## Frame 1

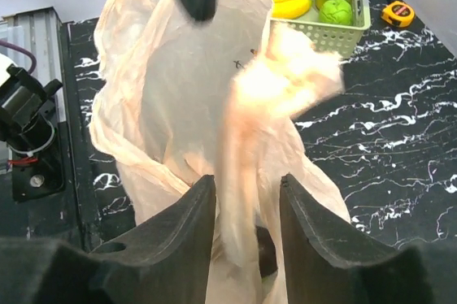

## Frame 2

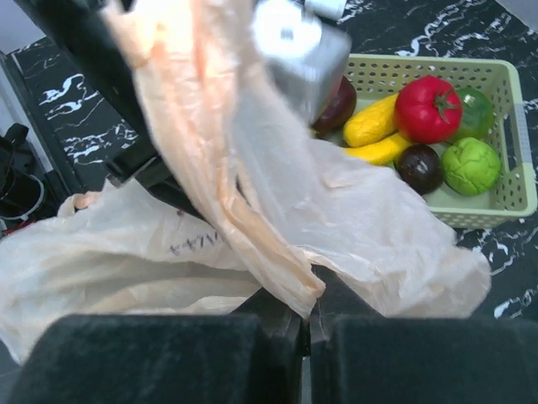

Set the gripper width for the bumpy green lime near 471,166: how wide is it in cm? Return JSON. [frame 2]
{"result_cm": 7}
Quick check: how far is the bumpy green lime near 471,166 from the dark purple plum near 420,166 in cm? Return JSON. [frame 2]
{"result_cm": 6}
